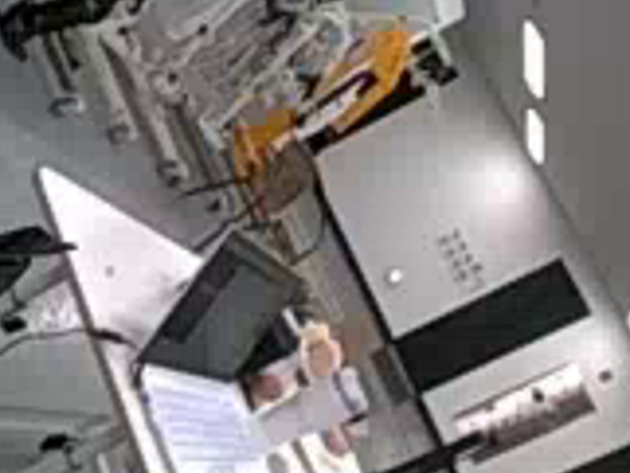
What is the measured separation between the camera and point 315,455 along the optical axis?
1.75m

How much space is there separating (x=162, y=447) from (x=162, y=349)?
0.15 meters

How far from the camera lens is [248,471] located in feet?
4.35

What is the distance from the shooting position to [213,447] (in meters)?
1.23

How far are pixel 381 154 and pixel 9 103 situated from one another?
670.8cm

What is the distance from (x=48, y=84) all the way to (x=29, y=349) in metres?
1.63

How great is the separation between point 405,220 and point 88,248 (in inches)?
331.30

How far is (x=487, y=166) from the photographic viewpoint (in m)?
9.40

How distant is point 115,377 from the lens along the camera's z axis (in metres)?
1.08

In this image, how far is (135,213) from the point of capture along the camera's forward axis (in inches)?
151.79

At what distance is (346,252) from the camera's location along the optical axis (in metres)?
9.64

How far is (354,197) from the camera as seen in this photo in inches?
379.18

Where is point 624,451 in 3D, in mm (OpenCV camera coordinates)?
(3280, 2307, 9152)

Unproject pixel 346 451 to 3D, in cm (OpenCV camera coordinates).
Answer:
(7.3, 52.6, 205.6)

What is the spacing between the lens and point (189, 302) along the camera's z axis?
1165 mm

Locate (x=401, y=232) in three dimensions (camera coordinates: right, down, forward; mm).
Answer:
(933, -33, 9529)
